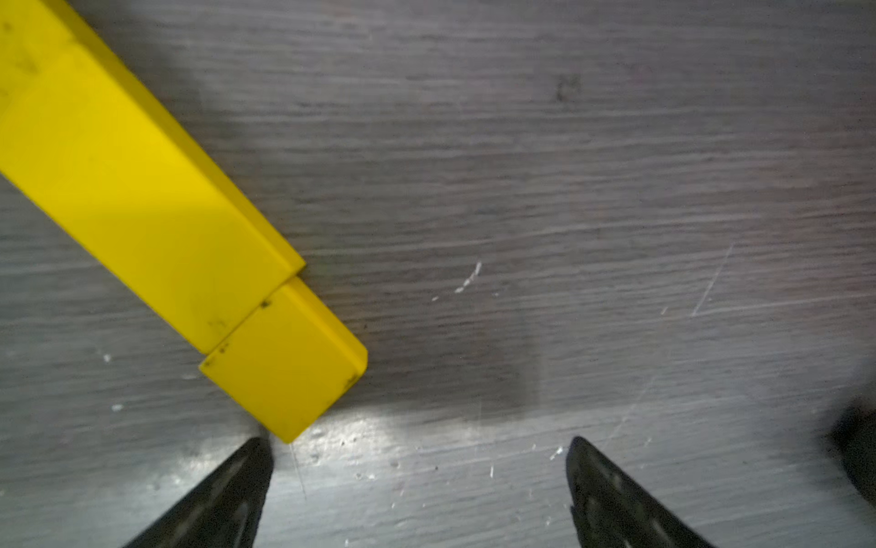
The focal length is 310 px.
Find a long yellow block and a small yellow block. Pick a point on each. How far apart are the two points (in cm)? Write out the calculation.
Long yellow block: pixel (98, 155), depth: about 6.5 cm
Small yellow block: pixel (290, 360), depth: about 7.7 cm
Difference in the image plane: about 5.6 cm
Depth difference = 7.7 - 6.5 = 1.2 cm
Distance = sqrt(difference in the image plane^2 + depth difference^2) = sqrt(5.6^2 + 1.2^2) = 5.7 cm
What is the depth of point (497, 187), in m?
0.09
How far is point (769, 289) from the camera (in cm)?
11.2
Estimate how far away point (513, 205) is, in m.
0.09
